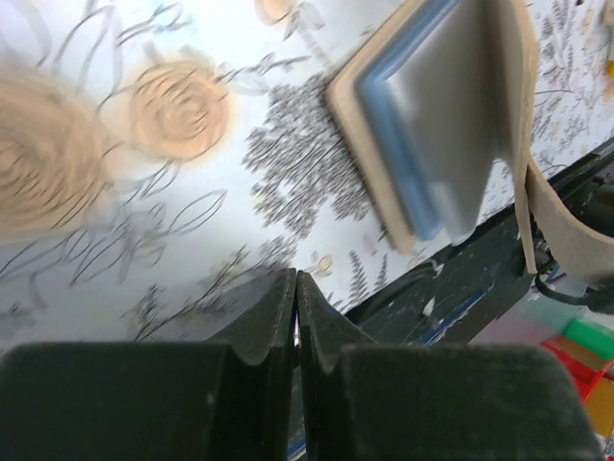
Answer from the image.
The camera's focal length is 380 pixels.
Depth reading at pixel (56, 66) (cm)?
It's 8.2 cm away.
How far into the scene is pixel (583, 248), counting from the camera (cm)?
It's about 10.6 cm away.
i need the depth for pixel (560, 236)
[cm]
I'd estimate 11.3 cm.
As seen in the photo, which lies farther from the camera: pixel (76, 252) or pixel (323, 138)?
That's pixel (323, 138).
So how far away from us is pixel (579, 126) in this picture (cm)?
The depth is 29.7 cm.
Checking: how far is pixel (153, 114) from my camera right now (cm)?
Roughly 9.8 cm from the viewpoint.
how far is pixel (56, 66) from pixel (76, 252) in real life
[cm]
Looks like 4.6 cm.
Give the 3D distance separating pixel (153, 114) and pixel (579, 126). [cm]
Somewhere around 33.4 cm.
